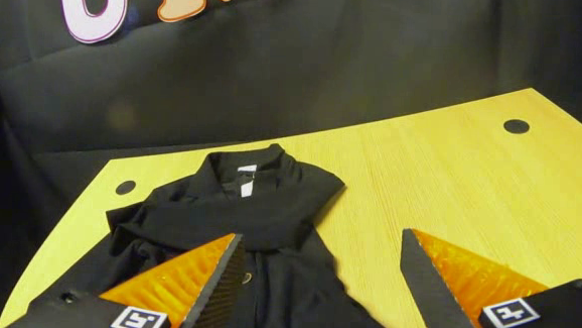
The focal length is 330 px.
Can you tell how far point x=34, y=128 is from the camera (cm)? 87.1
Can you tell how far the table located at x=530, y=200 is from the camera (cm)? 38.8
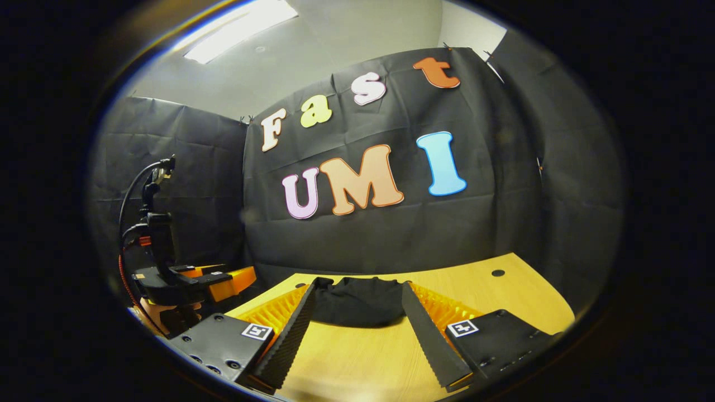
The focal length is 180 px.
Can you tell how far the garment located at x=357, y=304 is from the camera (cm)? 52.7
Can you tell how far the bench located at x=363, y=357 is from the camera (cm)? 28.8
